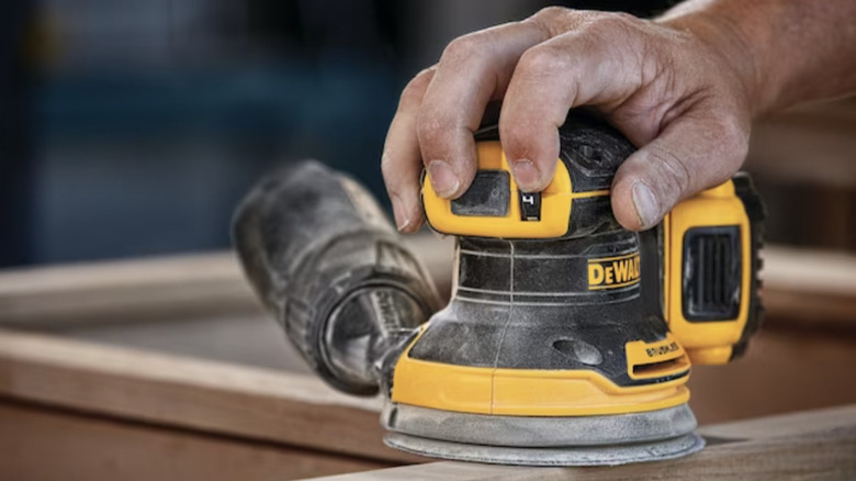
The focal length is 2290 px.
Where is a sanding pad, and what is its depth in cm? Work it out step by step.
Position in the image: (543, 436)
Edge pixels: (390, 434), (704, 440)
Span in pixels = √((704 − 390)² + (440 − 434)²) = 314 px
Real span ≈ 12.4 cm
Depth = focal length × real span ÷ span in pixels = 2290 × 12.4 ÷ 314 = 90.4 cm
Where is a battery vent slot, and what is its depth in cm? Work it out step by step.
Position in the image: (711, 273)
Edge pixels: (709, 320), (713, 227)
Span in pixels = √((713 − 709)² + (320 − 227)²) = 93 px
Real span ≈ 3.9 cm
Depth = focal length × real span ÷ span in pixels = 2290 × 3.9 ÷ 93 = 96.0 cm
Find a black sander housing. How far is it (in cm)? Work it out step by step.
Position in the image: (515, 303)
Edge pixels: (251, 281), (756, 325)
Span in pixels = √((756 − 251)² + (325 − 281)²) = 507 px
Real span ≈ 20.3 cm
Depth = focal length × real span ÷ span in pixels = 2290 × 20.3 ÷ 507 = 91.7 cm
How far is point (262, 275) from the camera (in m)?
1.103
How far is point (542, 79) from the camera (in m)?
0.882
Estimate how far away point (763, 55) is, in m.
1.017
